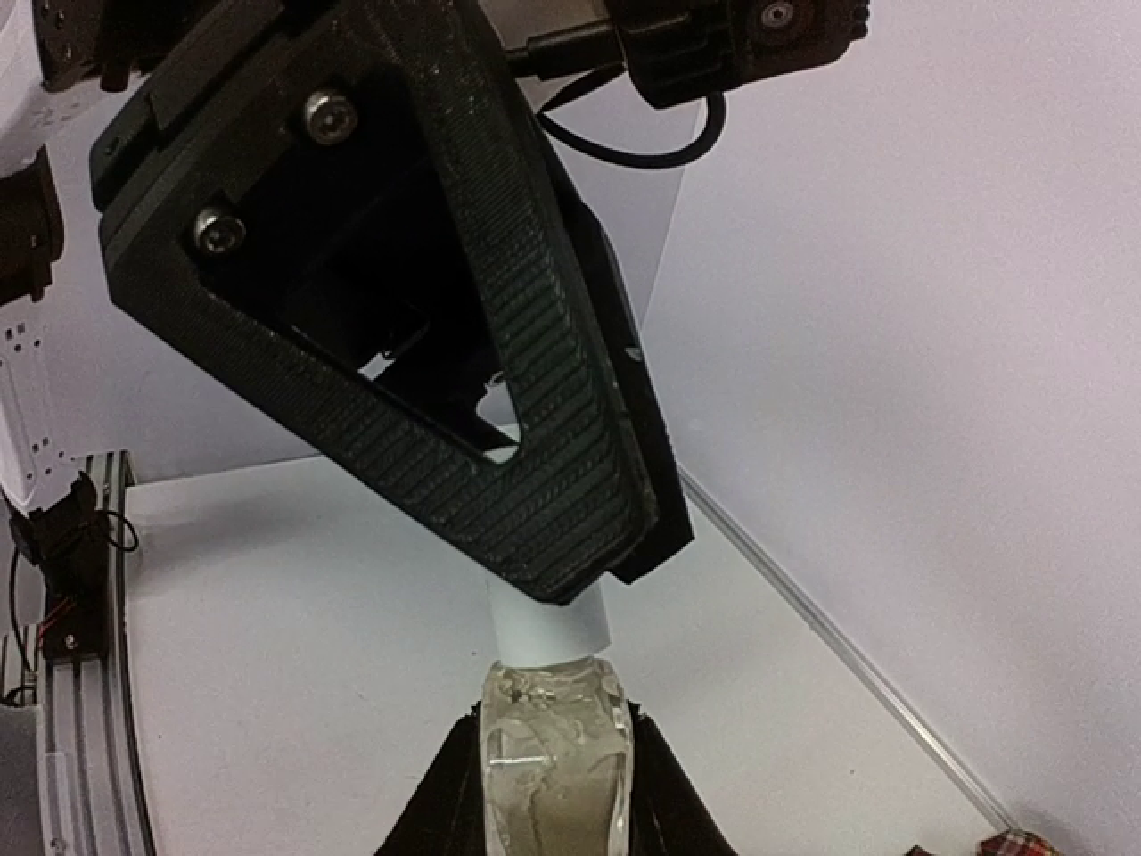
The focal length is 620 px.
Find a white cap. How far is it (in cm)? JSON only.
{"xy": [549, 628], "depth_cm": 8.2}
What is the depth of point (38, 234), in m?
0.283
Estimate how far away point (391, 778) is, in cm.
43.7
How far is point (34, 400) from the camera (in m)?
0.343
